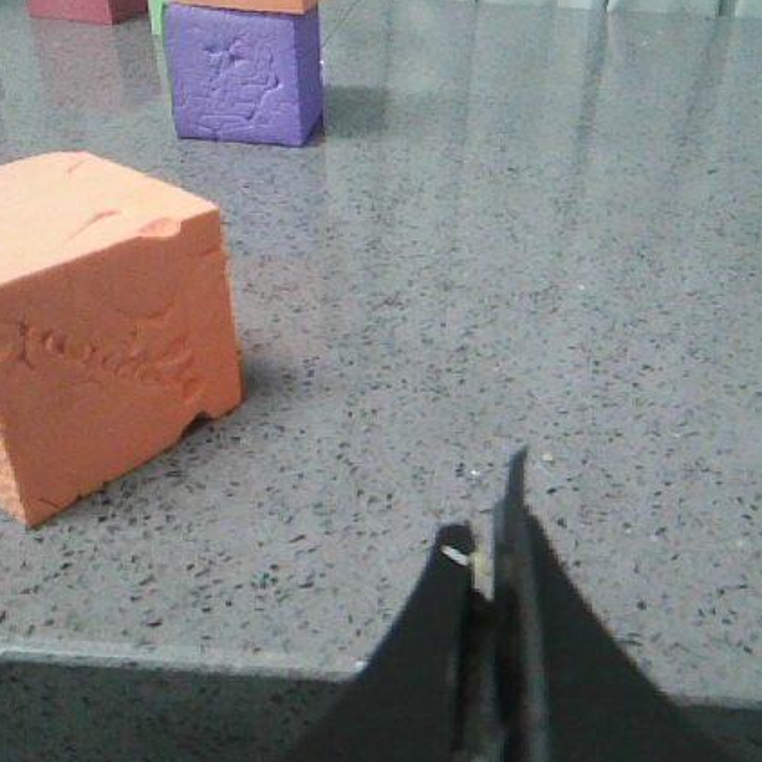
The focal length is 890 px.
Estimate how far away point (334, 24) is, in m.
0.626
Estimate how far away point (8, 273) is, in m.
0.181
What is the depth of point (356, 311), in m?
0.293
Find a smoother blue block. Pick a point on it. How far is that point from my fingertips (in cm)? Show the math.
Where the fingertips would meet: at (497, 589), depth ≈ 11.7 cm
Smoother blue block: at (241, 67), depth ≈ 40.0 cm
Forward = object depth - fingertip depth = 40.0 - 11.7 = 28.3 cm
Right of the fingertips ≈ -10.8 cm
Down from the fingertips ≈ -15.6 cm
Straight-line distance = sqrt(forward^2 + right^2 + down^2) = sqrt(28.3^2 + (-10.8)^2 + (-15.6)^2) = 34.1 cm
